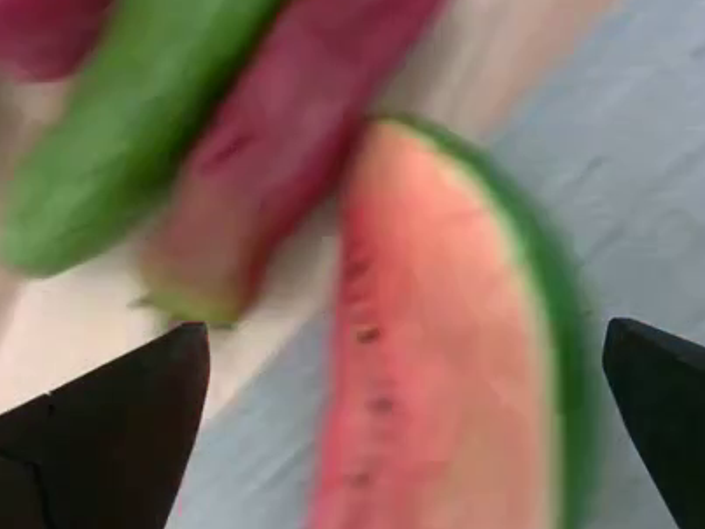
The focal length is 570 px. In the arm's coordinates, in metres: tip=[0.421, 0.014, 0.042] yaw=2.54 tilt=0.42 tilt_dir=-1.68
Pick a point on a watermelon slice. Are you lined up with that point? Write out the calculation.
Watermelon slice: at (455, 349)
Spot straight below the gripper: (414, 338)
Error right in the picture ≈ 0.009 m
Error up in the picture ≈ -0.002 m
Picture right, in the arm's axes = (cos(yaw), sin(yaw)) = (cos(2.54), sin(2.54)) = (-0.824, 0.566)
Picture up, in the arm's axes = (-sin(yaw), cos(yaw)) = (-0.566, -0.824)
Move = error right × picture right + error up × picture up = 0.009 × (-0.824, 0.566) + (-0.002) × (-0.566, -0.824) = (-0.006, 0.007) m
Target = tip + move = (0.421, 0.014) + (-0.006, 0.007) = (0.415, 0.021) m
Length of the move = √((-0.006)² + 0.007²) = 0.009 m
Lined up (within 0.02 m)? 0.009 < 0.02, so yes
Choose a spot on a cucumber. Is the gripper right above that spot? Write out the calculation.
Cucumber: at (156, 104)
Spot straight below the gripper: (414, 338)
Error right in the picture ≈ -0.064 m
Error up in the picture ≈ 0.054 m
Picture right, in the arm's axes = (cos(yaw), sin(yaw)) = (cos(2.54), sin(2.54)) = (-0.824, 0.566)
Picture up, in the arm's axes = (-sin(yaw), cos(yaw)) = (-0.566, -0.824)
Move = error right × picture right + error up × picture up = -0.064 × (-0.824, 0.566) + 0.054 × (-0.566, -0.824) = (0.022, -0.081) m
Target = tip + move = (0.421, 0.014) + (0.022, -0.081) = (0.443, -0.067) m
Length of the move = √(0.022² + (-0.081)²) = 0.084 m
Lined up (within 0.02 m)? 0.084 ≥ 0.02, so no
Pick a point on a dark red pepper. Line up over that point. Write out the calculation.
Dark red pepper: at (298, 121)
Spot straight below the gripper: (414, 338)
Error right in the picture ≈ -0.027 m
Error up in the picture ≈ 0.048 m
Picture right, in the arm's axes = (cos(yaw), sin(yaw)) = (cos(2.54), sin(2.54)) = (-0.824, 0.566)
Picture up, in the arm's axes = (-sin(yaw), cos(yaw)) = (-0.566, -0.824)
Move = error right × picture right + error up × picture up = -0.027 × (-0.824, 0.566) + 0.048 × (-0.566, -0.824) = (-0.005, -0.055) m
Target = tip + move = (0.421, 0.014) + (-0.005, -0.055) = (0.416, -0.041) m
Length of the move = √((-0.005)² + (-0.055)²) = 0.055 m
Lined up to begin with (within 0.02 m)? 0.055 ≥ 0.02, so no
